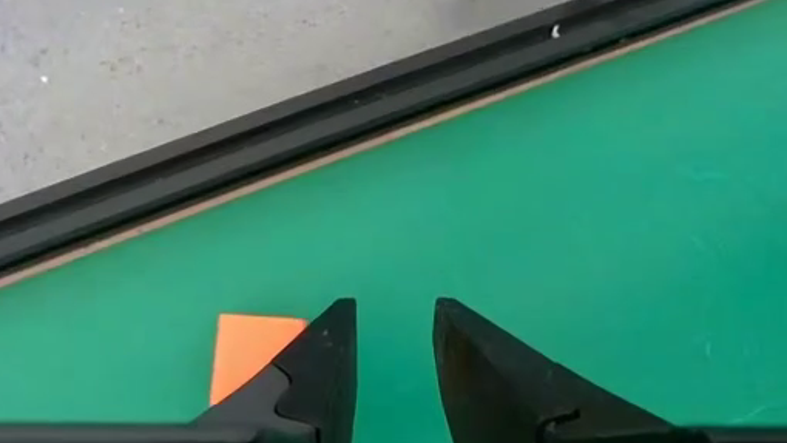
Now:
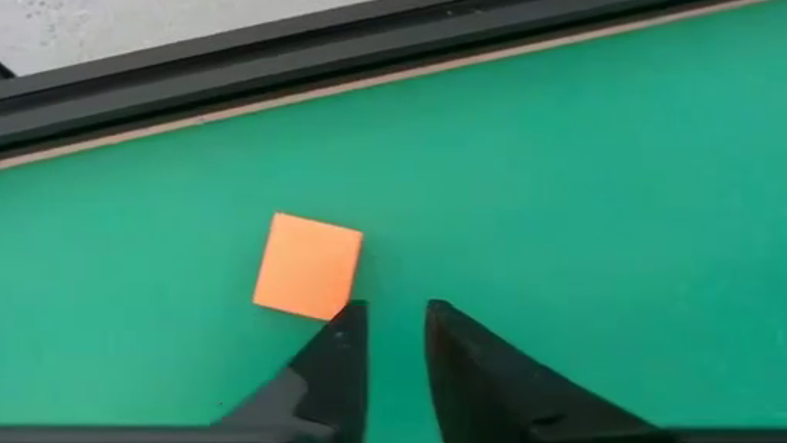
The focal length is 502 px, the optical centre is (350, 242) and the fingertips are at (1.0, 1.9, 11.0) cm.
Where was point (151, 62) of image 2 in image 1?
[96, 182]
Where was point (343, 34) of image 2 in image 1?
[263, 135]
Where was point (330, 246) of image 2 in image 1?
[274, 337]
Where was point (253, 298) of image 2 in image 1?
[210, 394]
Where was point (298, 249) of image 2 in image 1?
[244, 344]
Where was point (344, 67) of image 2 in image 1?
[269, 163]
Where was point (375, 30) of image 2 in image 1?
[294, 126]
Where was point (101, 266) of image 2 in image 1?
[56, 388]
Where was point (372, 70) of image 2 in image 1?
[295, 161]
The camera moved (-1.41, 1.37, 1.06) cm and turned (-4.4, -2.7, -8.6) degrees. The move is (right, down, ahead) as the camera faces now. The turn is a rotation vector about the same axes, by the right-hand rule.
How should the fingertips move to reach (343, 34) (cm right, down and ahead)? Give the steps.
Same point in image 1: (263, 135)
Lens distortion: small
Without the rotation = (263, 135) rotated by (4.4, 2.7, 8.6) degrees = (306, 85)
Shift in y = 85 - 34 = 51 px
Pixels from centre = 85 - 242 = -157 px
Depth = (focal length * move down - pixels from centre * move ahead) / shift = (502 * 1.37 - (-157) * 1.06) / 51 = (687.74 - (-166.42)) / 51 = 854.16 / 51 = 16.7 cm
Right of the camera = (x - centre x) * depth / focal length = (343 - 350) * 16.7 / 502 = -0.2 cm
Down from the camera = (y - centre y) * depth / focal length = (34 - 242) * 16.7 / 502 = -6.9 cm
Offset = (right, down, depth) - fingertips = (-0.2, -6.9, 16.7) - (1.0, 1.9, 11.0) = (-1.2, -8.8, 5.7) cm
Between the fingers? no
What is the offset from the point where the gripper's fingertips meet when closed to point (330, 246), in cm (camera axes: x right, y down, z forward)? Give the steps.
Same point in image 1: (274, 337)
Lens distortion: small
Without the rotation = (274, 337) rotated by (4.4, 2.7, 8.6) degrees = (288, 287)
Shift in x = 288 - 330 = -42 px
Pixels from centre = 288 - 350 = -62 px
Depth = (focal length * move right - pixels from centre * move ahead) / shift = (502 * (-1.41) - (-62) * 1.06) / (-42) = (-707.82 - (-65.72)) / (-42) = -642.1 / (-42) = 15.3 cm
Right of the camera = (x - centre x) * depth / focal length = (330 - 350) * 15.3 / 502 = -0.6 cm
Down from the camera = (y - centre y) * depth / focal length = (246 - 242) * 15.3 / 502 = 0.1 cm
Offset = (right, down, depth) - fingertips = (-0.6, 0.1, 15.3) - (1.0, 1.9, 11.0) = (-1.6, -1.8, 4.3) cm
Between the fingers? no
